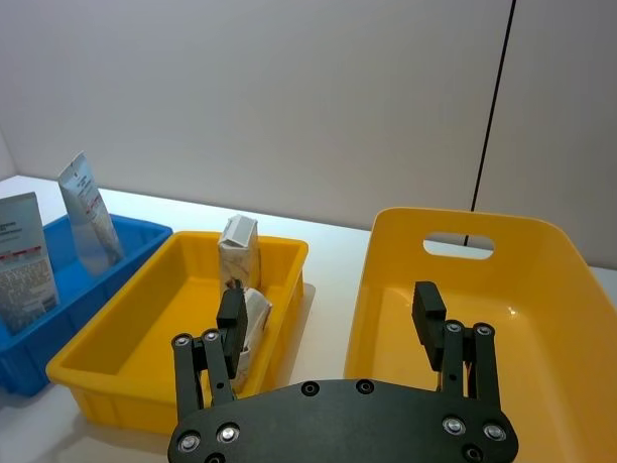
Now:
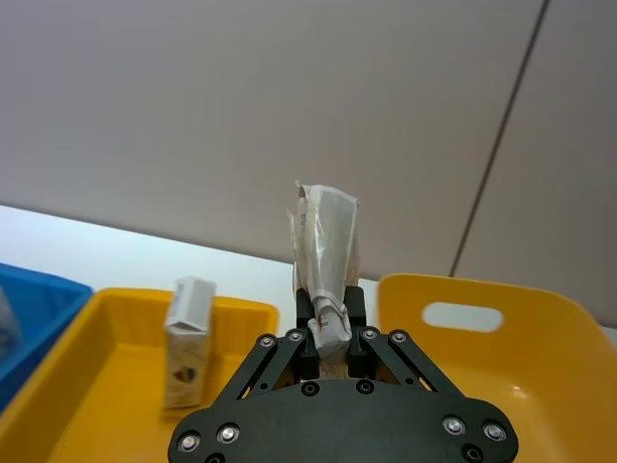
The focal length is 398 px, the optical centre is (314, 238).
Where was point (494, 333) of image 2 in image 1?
[489, 260]
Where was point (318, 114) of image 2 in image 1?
[339, 94]
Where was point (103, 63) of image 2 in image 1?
[179, 71]
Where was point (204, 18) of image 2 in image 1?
[249, 28]
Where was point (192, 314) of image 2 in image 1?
[237, 235]
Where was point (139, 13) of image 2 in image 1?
[203, 31]
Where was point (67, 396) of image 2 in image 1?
[154, 299]
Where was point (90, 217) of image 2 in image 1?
[172, 196]
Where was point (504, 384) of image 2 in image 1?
[501, 307]
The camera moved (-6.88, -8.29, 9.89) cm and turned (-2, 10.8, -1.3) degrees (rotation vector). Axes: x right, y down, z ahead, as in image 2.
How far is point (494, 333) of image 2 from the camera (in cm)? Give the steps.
Match in image 1: (489, 260)
Lens distortion: small
Without the rotation = (489, 260) rotated by (2, -10.8, 1.3) degrees = (405, 248)
Disparity in x = 405 − 494 = -89 px
Pixels from centre = 405 − 314 = 91 px
Depth = (focal length × move right − pixels from centre × move ahead) / disparity = (398 × (-6.88) − 91 × 9.89) / (-89) = (-2738.24 − 899.99) / (-89) = -3638.23 / (-89) = 40.9 cm
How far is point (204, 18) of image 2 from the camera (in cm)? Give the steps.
Match in image 1: (249, 28)
Lens distortion: small
Without the rotation = (249, 28) rotated by (2, -10.8, 1.3) degrees = (172, -4)
Disparity in x = 172 − 204 = -32 px
Pixels from centre = 172 − 314 = -142 px
Depth = (focal length × move right − pixels from centre × move ahead) / disparity = (398 × (-6.88) − (-142) × 9.89) / (-32) = (-2738.24 − (-1404.38)) / (-32) = -1333.86 / (-32) = 41.7 cm
